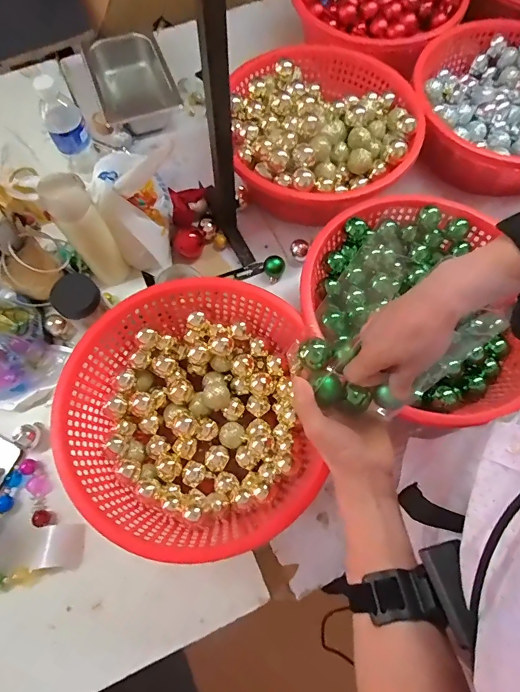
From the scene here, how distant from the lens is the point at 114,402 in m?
0.59

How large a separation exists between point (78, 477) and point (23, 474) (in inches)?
7.08

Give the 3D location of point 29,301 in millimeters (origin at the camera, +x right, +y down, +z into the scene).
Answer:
(-390, -75, 688)

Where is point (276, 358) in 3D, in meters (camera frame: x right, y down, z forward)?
(0.025, 0.019, 0.624)

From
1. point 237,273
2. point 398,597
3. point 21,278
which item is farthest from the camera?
point 237,273

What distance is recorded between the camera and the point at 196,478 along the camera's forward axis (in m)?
0.59

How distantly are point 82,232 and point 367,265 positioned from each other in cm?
43.9

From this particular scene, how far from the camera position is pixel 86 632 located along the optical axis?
0.56 meters

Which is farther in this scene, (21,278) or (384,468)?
(21,278)

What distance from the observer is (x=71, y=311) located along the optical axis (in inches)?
22.58

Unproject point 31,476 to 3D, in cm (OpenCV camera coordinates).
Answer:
(-34.9, 19.9, 62.1)

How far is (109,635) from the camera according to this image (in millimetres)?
560

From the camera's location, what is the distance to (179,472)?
1.917 feet

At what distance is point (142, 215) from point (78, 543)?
51.1 cm

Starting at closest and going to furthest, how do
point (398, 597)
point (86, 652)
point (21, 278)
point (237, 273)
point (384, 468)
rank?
point (398, 597)
point (384, 468)
point (86, 652)
point (21, 278)
point (237, 273)

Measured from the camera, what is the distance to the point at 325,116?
0.73m

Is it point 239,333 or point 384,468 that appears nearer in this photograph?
point 384,468

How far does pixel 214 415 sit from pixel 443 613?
38.4 centimetres

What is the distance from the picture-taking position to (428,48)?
2.616 ft

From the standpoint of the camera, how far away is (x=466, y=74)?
846 mm

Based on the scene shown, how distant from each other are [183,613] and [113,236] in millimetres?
578

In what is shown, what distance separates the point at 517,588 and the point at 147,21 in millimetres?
1343

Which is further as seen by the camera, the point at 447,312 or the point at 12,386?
the point at 12,386
